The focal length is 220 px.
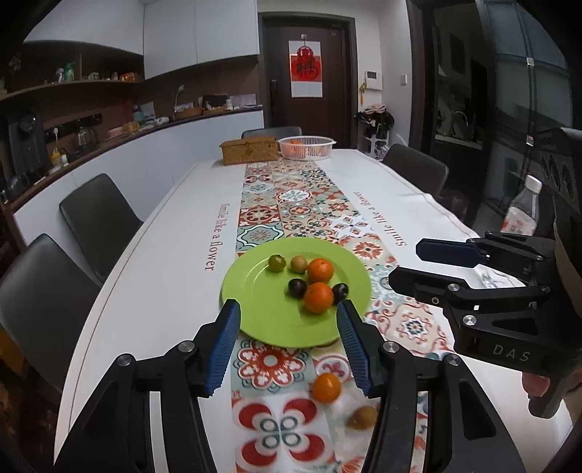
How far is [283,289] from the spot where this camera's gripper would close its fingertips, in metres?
0.202

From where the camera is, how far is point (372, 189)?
650 millimetres

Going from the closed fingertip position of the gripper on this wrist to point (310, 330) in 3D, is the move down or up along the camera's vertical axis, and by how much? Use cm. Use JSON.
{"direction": "down", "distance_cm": 6.8}

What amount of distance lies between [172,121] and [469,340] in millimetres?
2291

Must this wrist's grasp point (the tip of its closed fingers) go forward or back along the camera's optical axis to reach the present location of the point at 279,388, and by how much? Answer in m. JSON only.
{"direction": "forward", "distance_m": 0.084}

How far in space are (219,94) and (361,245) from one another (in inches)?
79.52

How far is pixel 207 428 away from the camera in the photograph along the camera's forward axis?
0.557 ft

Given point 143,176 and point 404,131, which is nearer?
point 143,176

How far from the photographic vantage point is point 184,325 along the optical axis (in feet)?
0.935

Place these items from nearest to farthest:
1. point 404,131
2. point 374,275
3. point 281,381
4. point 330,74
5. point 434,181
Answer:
point 281,381, point 374,275, point 434,181, point 404,131, point 330,74

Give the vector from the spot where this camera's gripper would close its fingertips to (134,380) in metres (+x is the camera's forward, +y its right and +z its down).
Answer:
(-0.073, -0.057, 0.015)

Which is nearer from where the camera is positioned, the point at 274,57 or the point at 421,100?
the point at 421,100

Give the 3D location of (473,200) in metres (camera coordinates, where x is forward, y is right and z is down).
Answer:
(1.115, 1.258, -0.320)

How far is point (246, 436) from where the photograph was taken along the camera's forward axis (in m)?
0.167

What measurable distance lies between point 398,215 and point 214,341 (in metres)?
0.539

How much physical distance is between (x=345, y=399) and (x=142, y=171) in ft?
5.299

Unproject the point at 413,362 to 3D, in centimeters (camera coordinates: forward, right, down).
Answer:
(6.7, 4.7, 4.4)

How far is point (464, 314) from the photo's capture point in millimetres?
76

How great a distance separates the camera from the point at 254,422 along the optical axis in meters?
0.180

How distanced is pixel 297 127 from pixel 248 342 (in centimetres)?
125.7

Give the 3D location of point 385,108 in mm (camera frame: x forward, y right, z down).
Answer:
(1793, 984, -1398)

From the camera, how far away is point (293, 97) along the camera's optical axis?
6.356 feet

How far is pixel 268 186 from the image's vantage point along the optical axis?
0.687 metres

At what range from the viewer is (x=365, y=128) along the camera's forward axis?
1.952 meters

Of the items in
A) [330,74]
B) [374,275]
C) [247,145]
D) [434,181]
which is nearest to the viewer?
[374,275]

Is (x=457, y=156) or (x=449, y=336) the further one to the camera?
(x=457, y=156)

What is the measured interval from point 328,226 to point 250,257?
0.195 meters
